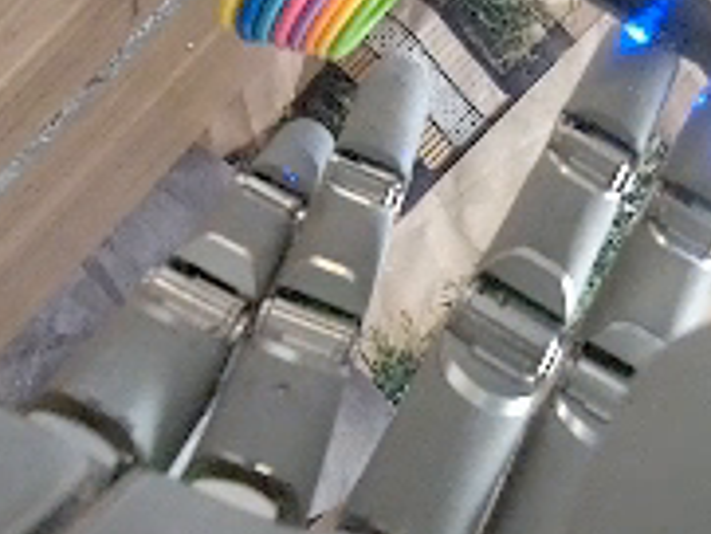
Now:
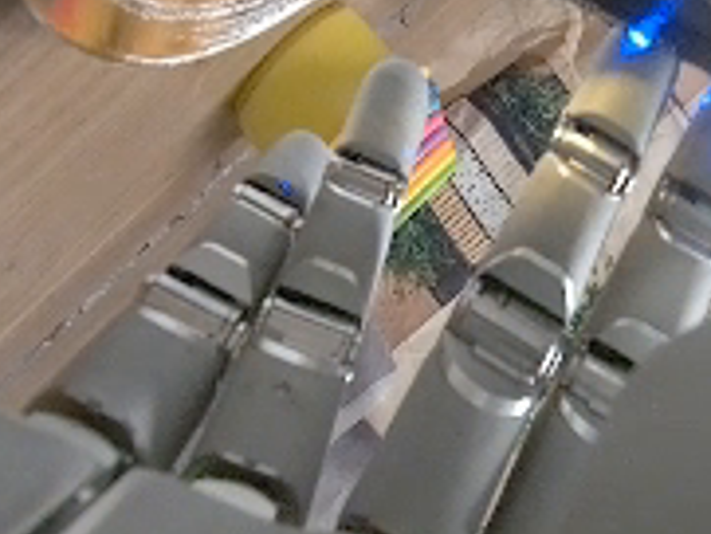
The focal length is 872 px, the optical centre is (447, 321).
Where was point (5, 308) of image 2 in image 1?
out of view
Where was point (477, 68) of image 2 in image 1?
out of view
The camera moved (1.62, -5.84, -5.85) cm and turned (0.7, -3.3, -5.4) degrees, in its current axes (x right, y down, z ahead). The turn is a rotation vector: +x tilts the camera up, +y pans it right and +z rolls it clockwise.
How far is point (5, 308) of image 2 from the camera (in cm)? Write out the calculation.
Same point in image 1: out of view, so can't triangulate
Depth by eye ~ 34.4 cm
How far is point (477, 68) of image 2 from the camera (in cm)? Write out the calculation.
Same point in image 1: out of view, so can't triangulate
Depth by eye ~ 77.5 cm
